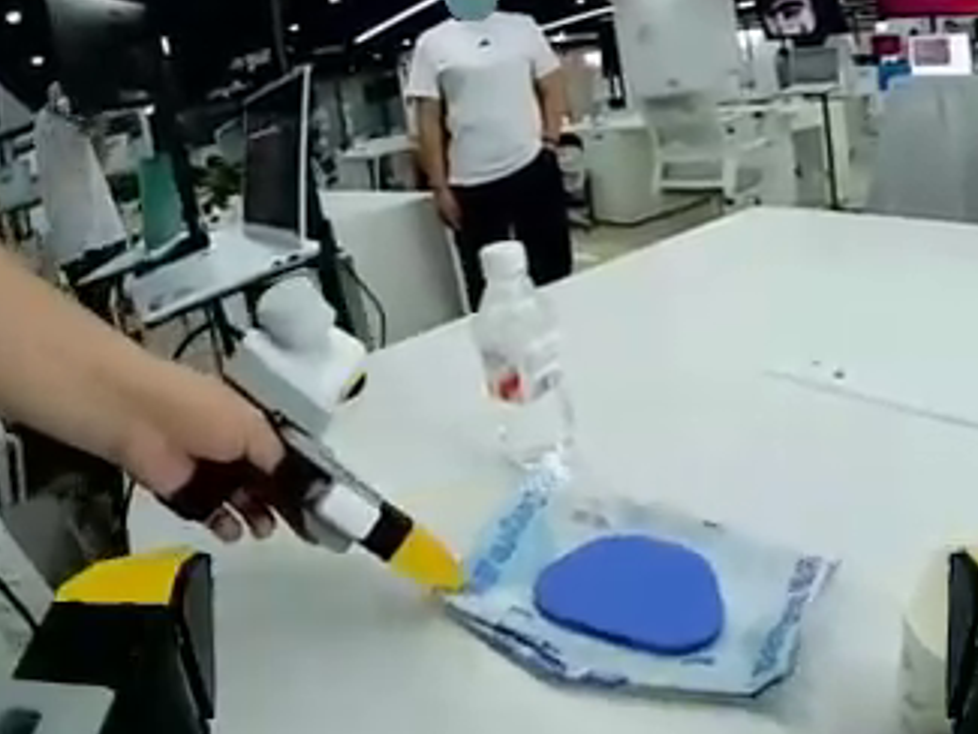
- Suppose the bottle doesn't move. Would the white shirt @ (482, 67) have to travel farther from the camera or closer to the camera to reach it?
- Closer
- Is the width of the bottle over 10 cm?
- No
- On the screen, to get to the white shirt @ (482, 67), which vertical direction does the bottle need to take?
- Up
